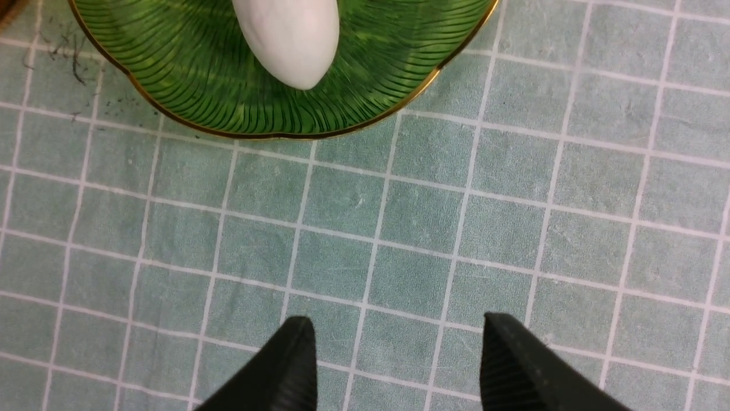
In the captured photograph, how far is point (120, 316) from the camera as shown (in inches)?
13.35

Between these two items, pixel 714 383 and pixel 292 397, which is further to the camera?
pixel 714 383

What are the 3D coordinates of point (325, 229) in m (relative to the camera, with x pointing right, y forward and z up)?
(-0.024, 0.322, -0.014)

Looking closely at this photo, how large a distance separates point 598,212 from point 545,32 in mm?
109

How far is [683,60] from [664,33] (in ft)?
0.062

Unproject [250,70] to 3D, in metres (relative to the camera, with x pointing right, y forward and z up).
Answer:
(-0.070, 0.326, 0.082)

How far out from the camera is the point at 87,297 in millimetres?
342

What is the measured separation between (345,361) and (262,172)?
127mm

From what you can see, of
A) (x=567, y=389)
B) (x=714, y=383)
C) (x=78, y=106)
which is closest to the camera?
(x=567, y=389)

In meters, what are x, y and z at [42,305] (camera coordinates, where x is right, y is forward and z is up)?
(-0.208, 0.346, -0.065)

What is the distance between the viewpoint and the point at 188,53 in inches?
12.86

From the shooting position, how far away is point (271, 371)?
0.296ft

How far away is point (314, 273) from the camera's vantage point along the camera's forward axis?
0.323 metres

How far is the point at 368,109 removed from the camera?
11.75 inches

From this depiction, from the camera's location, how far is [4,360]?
13.74 inches

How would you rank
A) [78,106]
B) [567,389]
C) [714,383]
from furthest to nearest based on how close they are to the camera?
[78,106] > [714,383] > [567,389]

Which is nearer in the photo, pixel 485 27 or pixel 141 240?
pixel 485 27

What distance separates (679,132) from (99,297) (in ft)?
1.193

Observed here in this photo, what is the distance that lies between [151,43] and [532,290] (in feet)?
0.877

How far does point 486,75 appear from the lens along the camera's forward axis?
0.311m

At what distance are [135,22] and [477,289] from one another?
0.840ft

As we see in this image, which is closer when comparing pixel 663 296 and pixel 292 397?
pixel 292 397

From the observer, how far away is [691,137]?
11.66 inches
